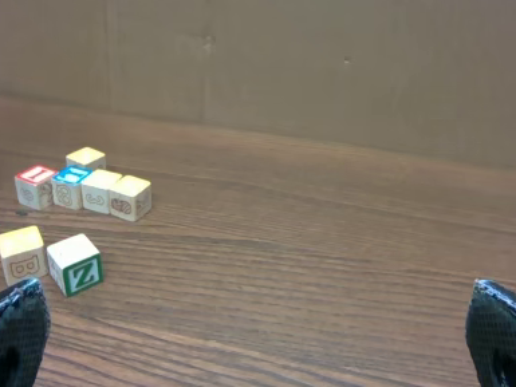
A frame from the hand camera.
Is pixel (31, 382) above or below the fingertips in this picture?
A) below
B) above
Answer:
A) below
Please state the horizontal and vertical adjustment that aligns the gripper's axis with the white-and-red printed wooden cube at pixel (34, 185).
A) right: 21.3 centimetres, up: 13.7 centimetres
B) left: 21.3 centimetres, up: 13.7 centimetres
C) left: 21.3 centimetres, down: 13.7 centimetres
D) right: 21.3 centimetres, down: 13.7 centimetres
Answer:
C) left: 21.3 centimetres, down: 13.7 centimetres
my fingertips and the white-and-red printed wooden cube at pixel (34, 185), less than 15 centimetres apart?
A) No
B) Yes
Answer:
A) No
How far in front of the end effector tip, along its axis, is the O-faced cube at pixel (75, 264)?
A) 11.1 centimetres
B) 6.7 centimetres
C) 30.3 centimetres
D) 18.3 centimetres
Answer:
D) 18.3 centimetres
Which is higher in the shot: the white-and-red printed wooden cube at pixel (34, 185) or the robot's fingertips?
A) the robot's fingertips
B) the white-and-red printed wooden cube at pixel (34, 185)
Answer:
B) the white-and-red printed wooden cube at pixel (34, 185)
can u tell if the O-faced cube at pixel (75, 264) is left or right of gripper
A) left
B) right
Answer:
A) left
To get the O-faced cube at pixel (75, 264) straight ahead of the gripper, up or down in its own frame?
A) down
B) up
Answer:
A) down
